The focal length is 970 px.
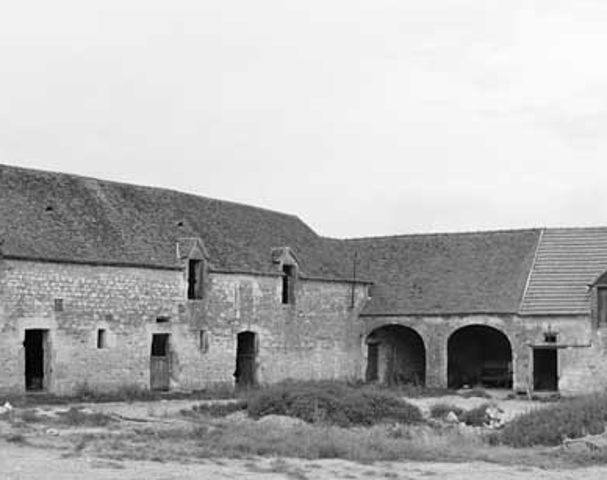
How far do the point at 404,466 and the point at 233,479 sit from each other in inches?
125

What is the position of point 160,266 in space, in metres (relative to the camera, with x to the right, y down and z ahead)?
(-4.22, 0.78, 28.55)

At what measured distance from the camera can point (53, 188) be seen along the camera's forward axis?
28441mm

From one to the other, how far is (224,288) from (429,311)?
768 centimetres

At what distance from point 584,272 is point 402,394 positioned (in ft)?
24.7

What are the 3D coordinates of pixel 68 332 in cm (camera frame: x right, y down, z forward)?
(-640, 250, 2596)

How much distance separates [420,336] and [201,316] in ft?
33.1

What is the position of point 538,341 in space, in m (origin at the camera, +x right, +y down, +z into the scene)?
(7.60, 3.33, 32.20)

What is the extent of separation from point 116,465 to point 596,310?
2203 centimetres

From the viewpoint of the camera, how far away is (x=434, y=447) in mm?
16360

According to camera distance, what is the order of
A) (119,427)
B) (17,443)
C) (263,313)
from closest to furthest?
1. (17,443)
2. (119,427)
3. (263,313)

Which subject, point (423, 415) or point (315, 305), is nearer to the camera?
point (423, 415)

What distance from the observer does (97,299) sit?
26847mm

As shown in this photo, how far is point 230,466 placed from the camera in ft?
45.4

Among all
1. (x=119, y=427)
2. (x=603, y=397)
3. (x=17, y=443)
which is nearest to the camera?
(x=17, y=443)

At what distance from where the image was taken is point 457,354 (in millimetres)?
37378

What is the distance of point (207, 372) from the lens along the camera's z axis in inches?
1172

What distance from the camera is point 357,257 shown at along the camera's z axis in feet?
125

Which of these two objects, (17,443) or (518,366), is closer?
(17,443)

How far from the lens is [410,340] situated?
37.3m

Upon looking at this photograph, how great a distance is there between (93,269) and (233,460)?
13.4 m

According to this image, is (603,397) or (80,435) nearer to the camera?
(80,435)

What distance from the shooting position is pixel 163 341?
95.1 ft
